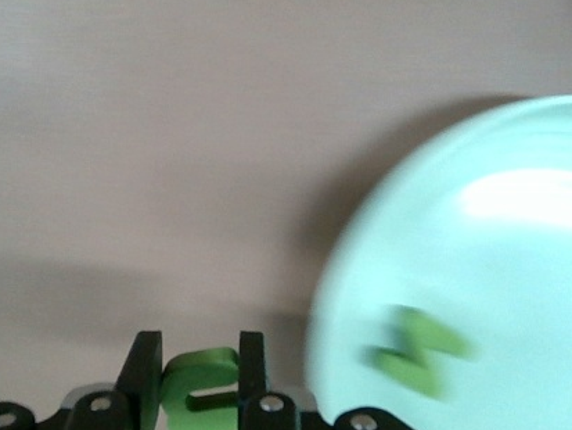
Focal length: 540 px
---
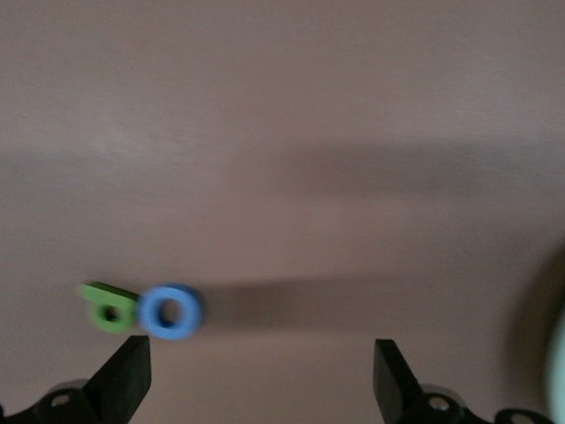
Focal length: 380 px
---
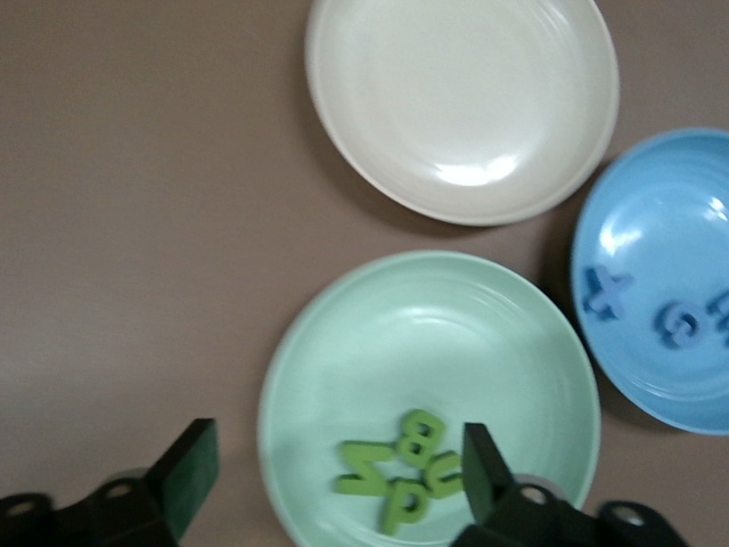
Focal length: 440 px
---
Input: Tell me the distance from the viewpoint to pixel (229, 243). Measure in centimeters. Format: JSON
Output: {"value_cm": 26.7}
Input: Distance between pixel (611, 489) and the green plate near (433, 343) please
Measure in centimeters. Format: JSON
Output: {"value_cm": 15.6}
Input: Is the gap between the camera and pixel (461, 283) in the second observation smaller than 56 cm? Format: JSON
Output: {"value": true}
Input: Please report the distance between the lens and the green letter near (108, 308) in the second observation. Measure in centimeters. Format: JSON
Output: {"value_cm": 22.6}
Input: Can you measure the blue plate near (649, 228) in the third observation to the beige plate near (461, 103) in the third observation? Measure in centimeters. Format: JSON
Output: {"value_cm": 15.8}
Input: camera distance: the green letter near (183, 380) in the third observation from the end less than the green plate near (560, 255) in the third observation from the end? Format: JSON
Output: {"value": true}
